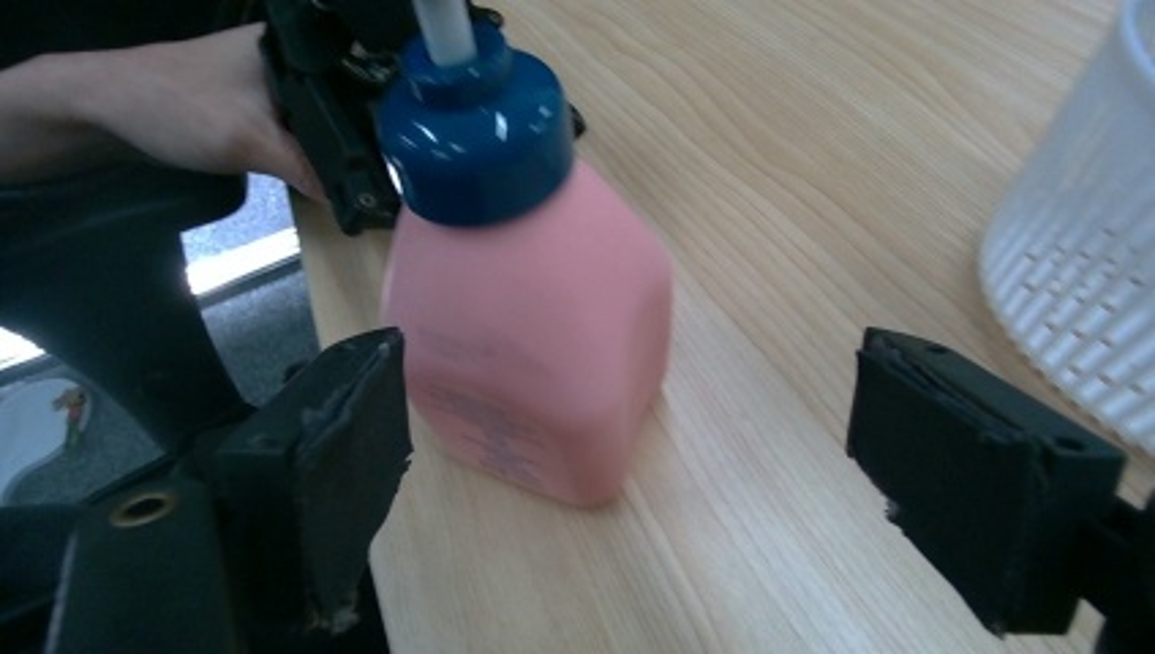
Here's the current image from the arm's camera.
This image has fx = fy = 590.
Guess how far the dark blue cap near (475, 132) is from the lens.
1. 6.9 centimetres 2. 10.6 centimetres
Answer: 2. 10.6 centimetres
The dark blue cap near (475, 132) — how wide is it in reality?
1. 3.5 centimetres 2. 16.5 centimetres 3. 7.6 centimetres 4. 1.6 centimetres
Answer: 1. 3.5 centimetres
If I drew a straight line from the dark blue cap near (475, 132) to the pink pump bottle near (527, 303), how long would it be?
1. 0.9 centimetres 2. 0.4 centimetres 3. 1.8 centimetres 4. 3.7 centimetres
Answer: 4. 3.7 centimetres
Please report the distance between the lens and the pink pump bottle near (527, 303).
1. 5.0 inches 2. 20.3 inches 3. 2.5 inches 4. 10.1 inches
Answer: 1. 5.0 inches
